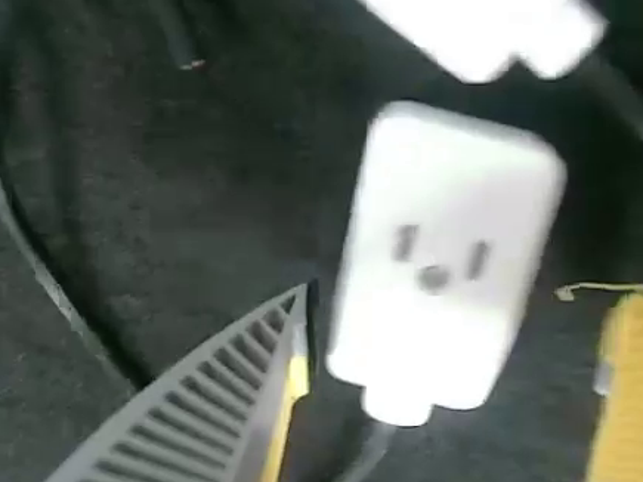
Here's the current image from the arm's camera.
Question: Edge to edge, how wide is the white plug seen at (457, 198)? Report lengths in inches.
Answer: 1.4 inches, roughly.

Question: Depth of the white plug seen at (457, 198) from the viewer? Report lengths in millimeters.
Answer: About 123 millimeters from the camera.

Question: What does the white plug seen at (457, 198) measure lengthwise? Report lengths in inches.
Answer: Best guess, 2.4 inches.

